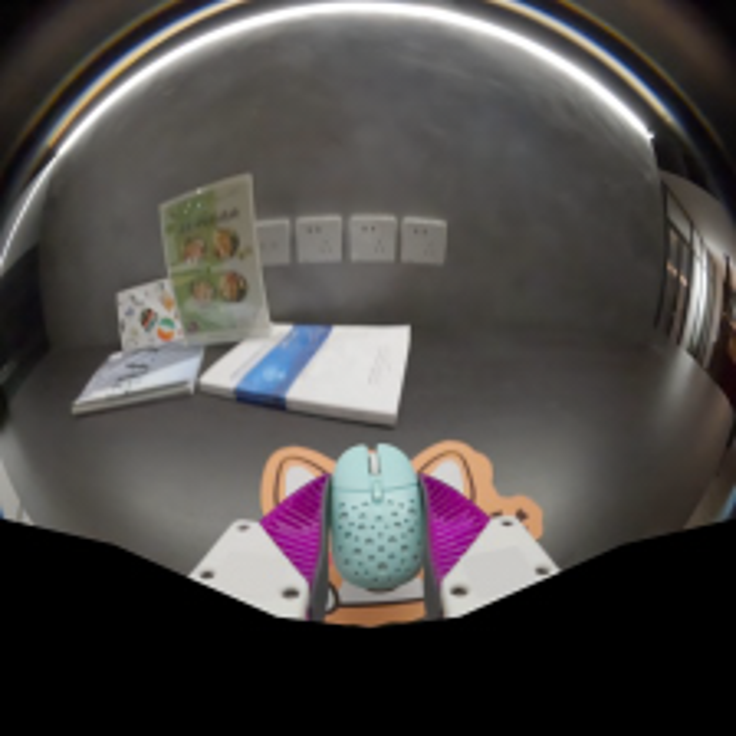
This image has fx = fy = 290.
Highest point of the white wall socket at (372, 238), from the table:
0.236 metres.
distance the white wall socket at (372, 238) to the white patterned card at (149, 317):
0.539 metres.
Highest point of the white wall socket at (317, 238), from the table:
0.233 metres.
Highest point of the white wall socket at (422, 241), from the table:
0.234 metres.
